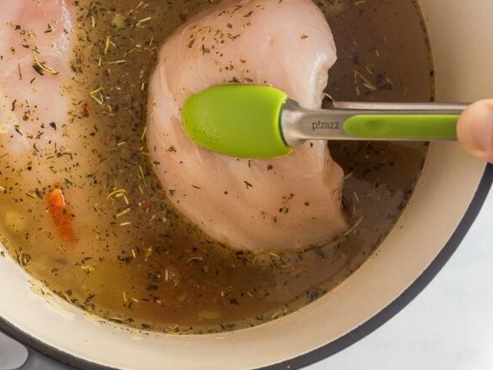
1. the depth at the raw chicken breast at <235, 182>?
57.9 cm.
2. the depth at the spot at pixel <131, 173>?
60.4 cm.
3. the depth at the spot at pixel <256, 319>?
58.3 cm.
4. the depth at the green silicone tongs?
53.6 cm.
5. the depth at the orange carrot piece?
60.2 cm.
